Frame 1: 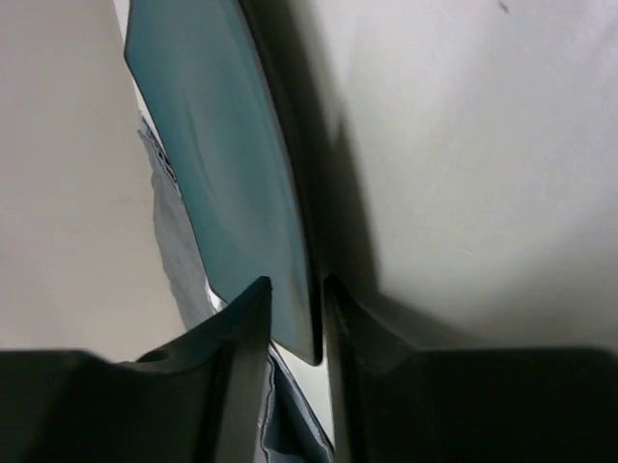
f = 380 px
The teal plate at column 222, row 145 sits one hundred sixty-six millimetres from the camera.
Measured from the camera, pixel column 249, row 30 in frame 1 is one hundred sixteen millimetres away.
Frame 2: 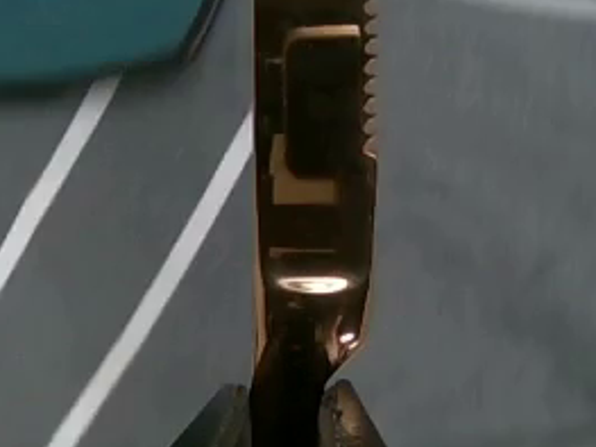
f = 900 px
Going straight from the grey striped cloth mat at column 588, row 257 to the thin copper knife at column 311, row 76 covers one hundred forty-five millimetres.
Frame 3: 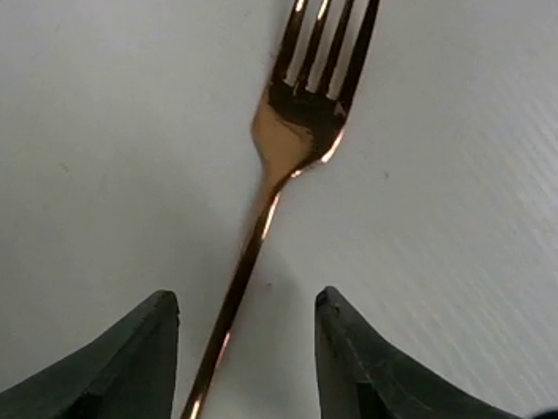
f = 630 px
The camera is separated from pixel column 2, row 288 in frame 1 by five hundred seventy-four millimetres.
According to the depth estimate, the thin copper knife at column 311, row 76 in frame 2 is one hundred thirty-five millimetres from the camera.
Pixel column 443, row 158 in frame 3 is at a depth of one hundred sixty-one millimetres.
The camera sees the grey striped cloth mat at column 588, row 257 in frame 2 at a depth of two hundred fifty-one millimetres.
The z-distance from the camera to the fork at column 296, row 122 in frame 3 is one hundred sixty-four millimetres.
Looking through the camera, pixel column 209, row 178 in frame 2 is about two hundred fifty-seven millimetres away.
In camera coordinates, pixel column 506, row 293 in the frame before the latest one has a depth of two hundred fifty-two millimetres.
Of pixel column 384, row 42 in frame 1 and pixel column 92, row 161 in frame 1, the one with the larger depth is pixel column 92, row 161 in frame 1.
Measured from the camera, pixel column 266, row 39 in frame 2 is one hundred thirty-five millimetres away.
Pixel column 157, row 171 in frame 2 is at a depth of two hundred fifty-seven millimetres.
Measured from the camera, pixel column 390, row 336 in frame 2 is two hundred fifty-one millimetres away.
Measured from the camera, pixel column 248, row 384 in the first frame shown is ninety-five millimetres away.
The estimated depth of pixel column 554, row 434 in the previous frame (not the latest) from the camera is two hundred forty-seven millimetres.
